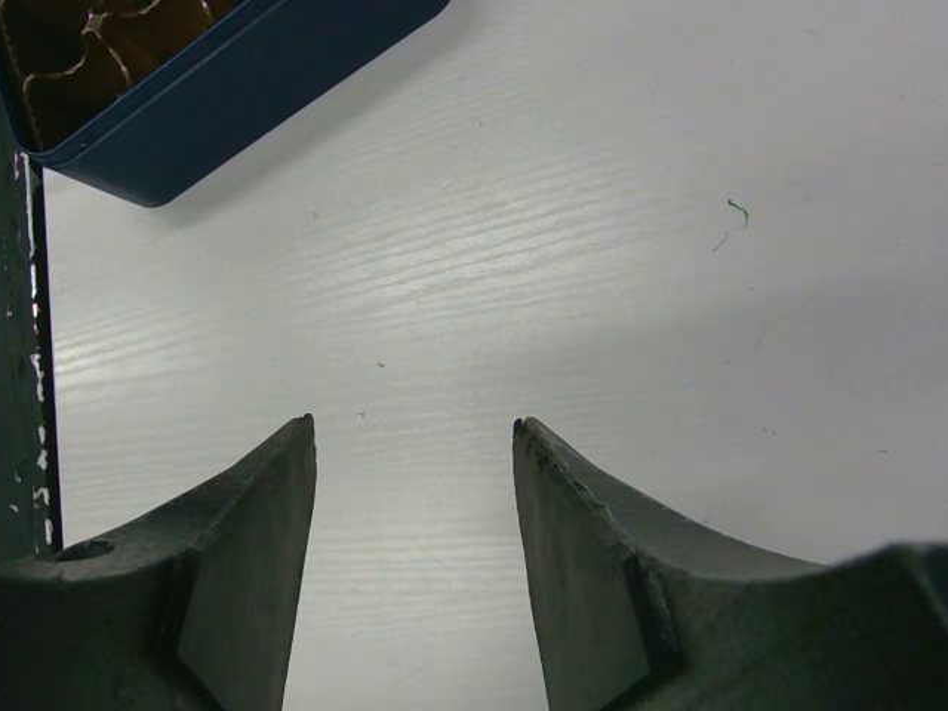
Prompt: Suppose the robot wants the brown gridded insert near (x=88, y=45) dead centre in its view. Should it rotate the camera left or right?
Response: Left.

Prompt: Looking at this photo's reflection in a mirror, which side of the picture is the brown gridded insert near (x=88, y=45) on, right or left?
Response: Right.

